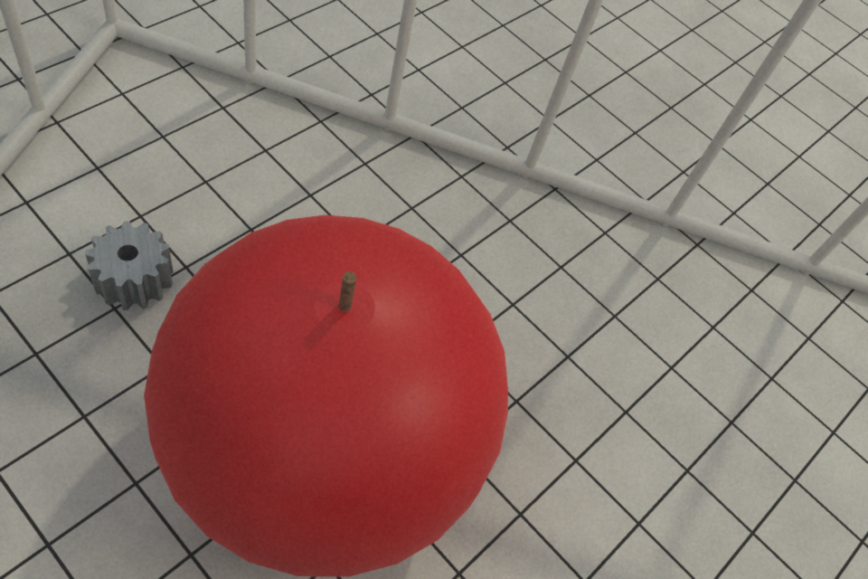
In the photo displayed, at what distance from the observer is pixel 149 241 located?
233 millimetres

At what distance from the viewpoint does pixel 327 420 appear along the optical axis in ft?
0.494

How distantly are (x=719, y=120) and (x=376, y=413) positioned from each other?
22.8 cm

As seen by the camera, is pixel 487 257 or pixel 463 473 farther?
pixel 487 257

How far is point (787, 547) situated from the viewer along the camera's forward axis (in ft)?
0.751

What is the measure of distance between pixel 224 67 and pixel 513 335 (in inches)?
5.41

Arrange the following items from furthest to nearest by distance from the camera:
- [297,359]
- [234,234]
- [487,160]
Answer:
[487,160] > [234,234] > [297,359]

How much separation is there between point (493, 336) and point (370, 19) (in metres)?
0.187

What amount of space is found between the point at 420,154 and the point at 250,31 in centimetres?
6.9

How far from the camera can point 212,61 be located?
0.285 m

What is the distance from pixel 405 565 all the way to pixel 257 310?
8.7cm

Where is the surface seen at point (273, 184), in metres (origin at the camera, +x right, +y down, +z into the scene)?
(-0.052, -0.034, 0.268)

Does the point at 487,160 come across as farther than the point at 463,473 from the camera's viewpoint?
Yes

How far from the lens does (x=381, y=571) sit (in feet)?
0.677

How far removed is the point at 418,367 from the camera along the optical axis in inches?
6.20

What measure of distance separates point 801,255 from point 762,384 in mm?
53

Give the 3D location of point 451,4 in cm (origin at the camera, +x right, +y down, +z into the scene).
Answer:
(0.7, -11.6, 33.3)

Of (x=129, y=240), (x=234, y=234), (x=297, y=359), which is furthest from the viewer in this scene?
(x=234, y=234)

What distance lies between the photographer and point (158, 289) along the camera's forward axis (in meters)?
0.232

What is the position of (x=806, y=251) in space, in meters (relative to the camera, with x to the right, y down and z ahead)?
(0.133, -0.014, 0.292)

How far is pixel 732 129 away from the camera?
0.247 m

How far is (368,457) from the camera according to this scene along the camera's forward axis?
15.2 centimetres

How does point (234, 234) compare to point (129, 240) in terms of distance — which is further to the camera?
point (234, 234)
